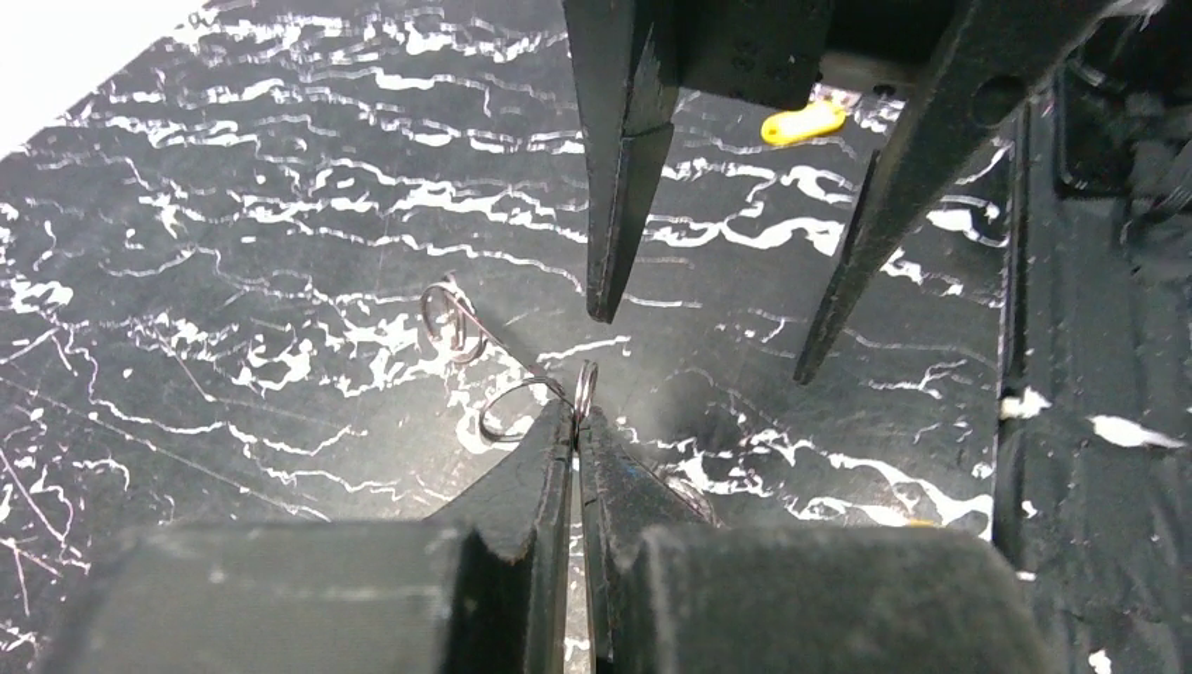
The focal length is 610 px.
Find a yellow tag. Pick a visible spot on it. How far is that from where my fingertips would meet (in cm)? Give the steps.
Where the fingertips would meet: at (575, 415), depth ≈ 14.9 cm
Yellow tag: at (780, 127), depth ≈ 35.8 cm
Ahead = object depth − fingertip depth = 35.8 − 14.9 = 20.9 cm
Right of the fingertips ≈ 11.8 cm
Down from the fingertips ≈ -14.5 cm
Distance = √(ahead² + right² + down²) = √(20.9² + 11.8² + (-14.5)²) = 28.0 cm
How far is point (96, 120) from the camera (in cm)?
49.3
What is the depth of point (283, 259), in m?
0.36
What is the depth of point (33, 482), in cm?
29.6
